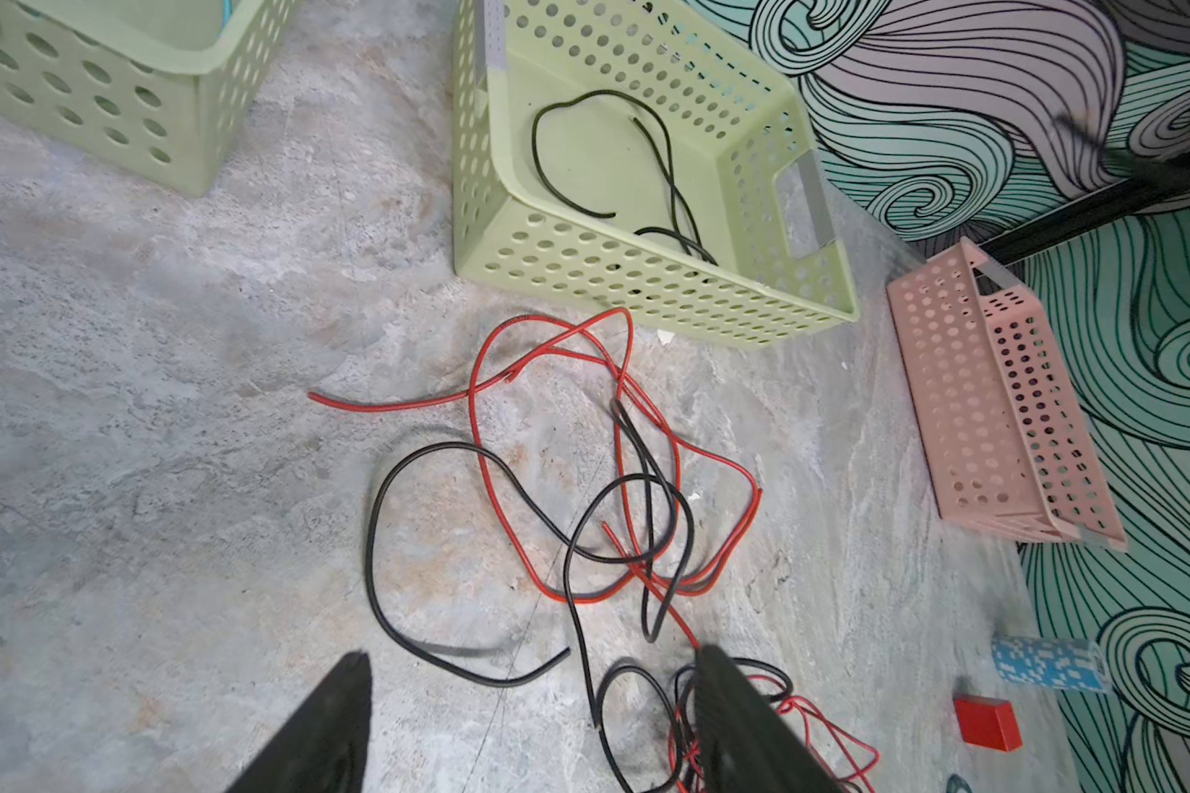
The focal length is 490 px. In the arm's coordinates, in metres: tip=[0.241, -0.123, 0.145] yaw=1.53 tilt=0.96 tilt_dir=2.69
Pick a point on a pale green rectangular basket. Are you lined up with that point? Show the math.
Pale green rectangular basket: pixel (567, 23)
Spot straight below the gripper: (368, 627)
Error right in the image ≈ 0.084 m
Error up in the image ≈ 0.367 m
Image right, in the arm's axes = (cos(yaw), sin(yaw)) = (cos(1.53), sin(1.53)) = (0.041, 0.999)
Image up, in the arm's axes = (-sin(yaw), cos(yaw)) = (-0.999, 0.041)
Move = error right × image right + error up × image up = 0.084 × (0.041, 0.999) + 0.367 × (-0.999, 0.041) = (-0.363, 0.099) m
Goal = tip + move = (0.241, -0.123) + (-0.363, 0.099) = (-0.122, -0.024) m
Distance to move = √((-0.363)² + 0.099²) = 0.376 m
Lined up (within 0.02 m)? 0.376 ≥ 0.02, so no
